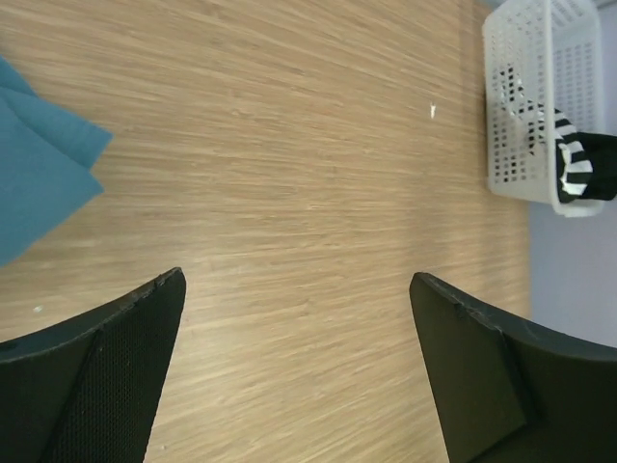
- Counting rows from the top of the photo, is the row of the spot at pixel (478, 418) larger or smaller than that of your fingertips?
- larger
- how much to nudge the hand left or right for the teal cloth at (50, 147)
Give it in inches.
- 5.4 inches left
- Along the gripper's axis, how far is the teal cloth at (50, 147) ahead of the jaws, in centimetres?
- 8.6 centimetres
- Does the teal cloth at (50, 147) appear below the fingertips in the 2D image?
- no
